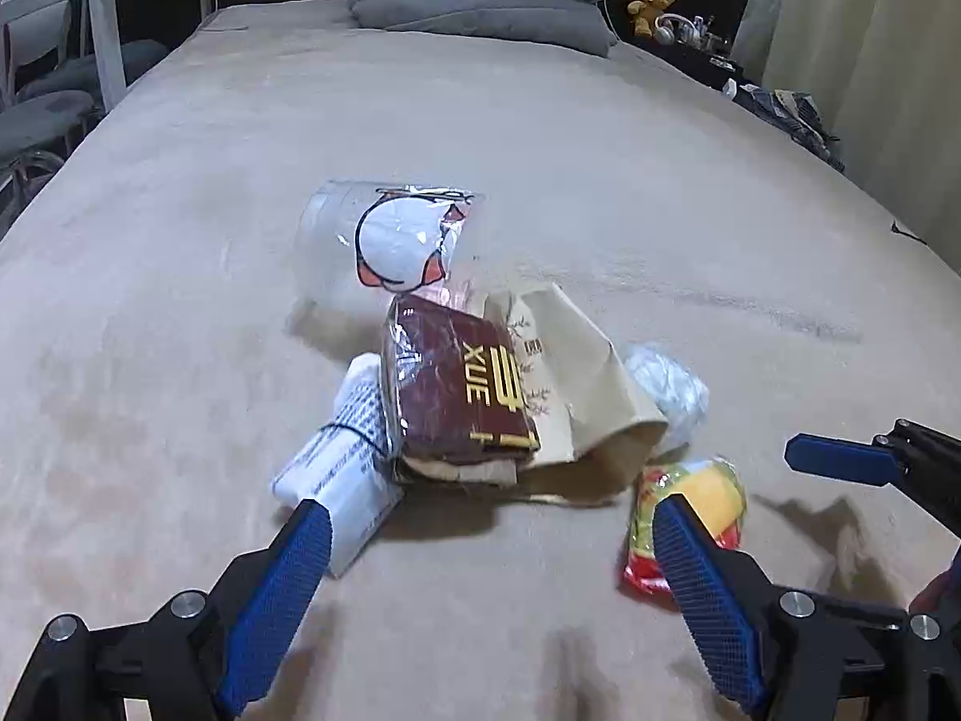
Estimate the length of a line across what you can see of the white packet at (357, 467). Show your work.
True size ≈ 3.8 cm
Edges: (312, 437), (401, 496)
Size in pixels = √((401 − 312)² + (496 − 437)²) = 107 px
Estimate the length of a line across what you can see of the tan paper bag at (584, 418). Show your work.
True size ≈ 9.1 cm
Edges: (558, 287), (601, 501)
Size in pixels = √((601 − 558)² + (501 − 287)²) = 218 px
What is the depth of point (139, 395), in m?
0.183
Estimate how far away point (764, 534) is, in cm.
20.7
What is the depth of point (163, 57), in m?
1.058
